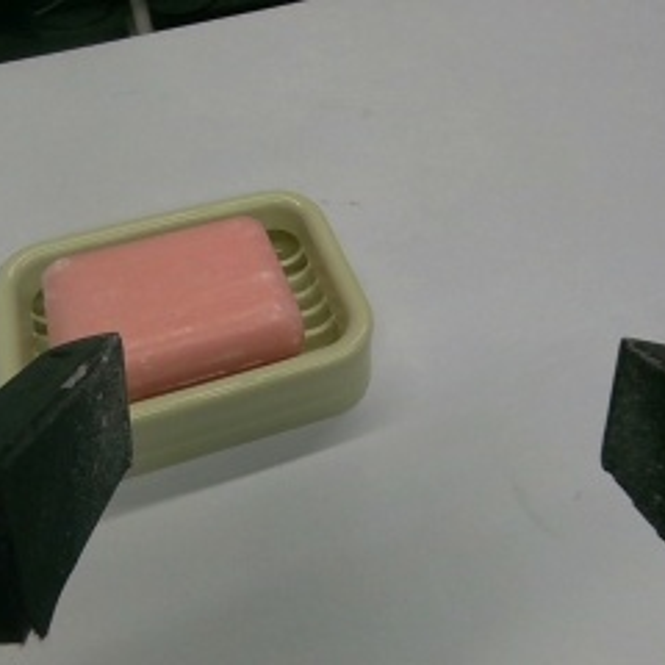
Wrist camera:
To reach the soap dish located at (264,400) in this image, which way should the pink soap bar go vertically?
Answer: Down.
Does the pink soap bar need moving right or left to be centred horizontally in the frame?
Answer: Right.
